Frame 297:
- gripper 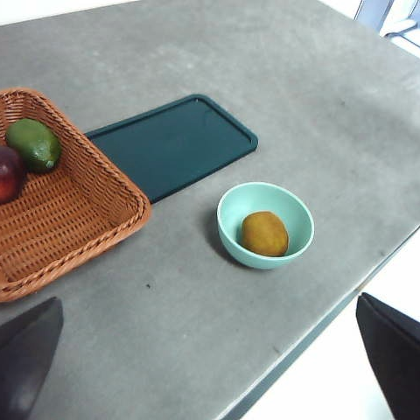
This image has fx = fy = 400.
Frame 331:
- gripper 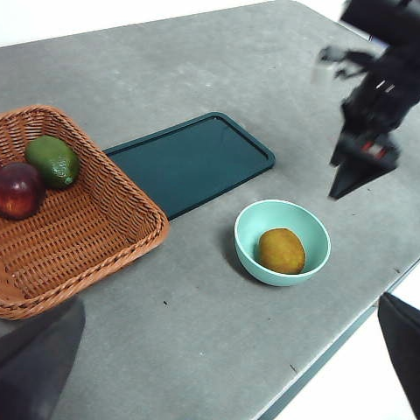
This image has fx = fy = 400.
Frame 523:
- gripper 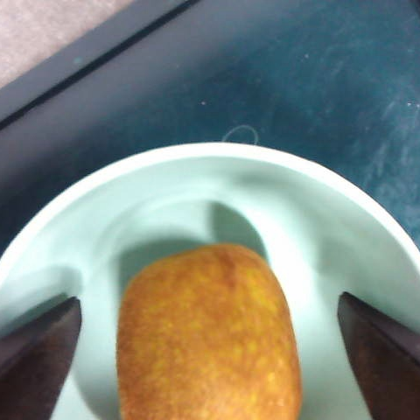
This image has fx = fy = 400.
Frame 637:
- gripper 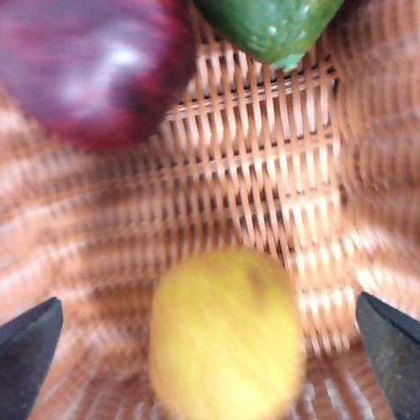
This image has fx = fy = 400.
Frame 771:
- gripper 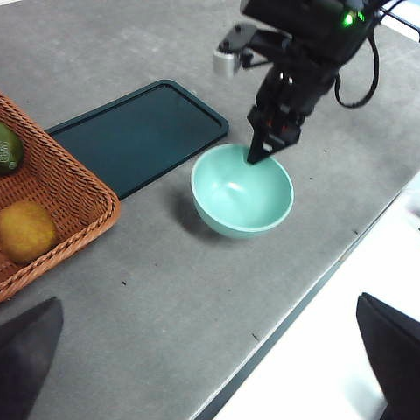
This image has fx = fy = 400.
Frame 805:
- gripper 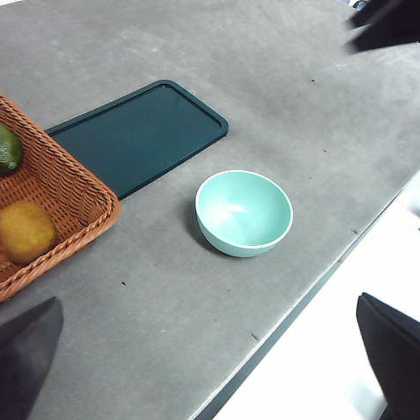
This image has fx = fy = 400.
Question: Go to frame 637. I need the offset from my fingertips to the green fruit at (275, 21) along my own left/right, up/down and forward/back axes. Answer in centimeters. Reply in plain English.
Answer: Move 2 cm right, 8 cm up and 2 cm forward.

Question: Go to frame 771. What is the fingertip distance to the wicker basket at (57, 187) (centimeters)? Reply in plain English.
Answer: Estimated at 42 cm.

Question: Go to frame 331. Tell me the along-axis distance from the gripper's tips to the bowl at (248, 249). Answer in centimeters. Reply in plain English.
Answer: Looks like 36 cm.

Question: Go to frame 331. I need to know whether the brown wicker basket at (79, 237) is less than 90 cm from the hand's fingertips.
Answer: Yes.

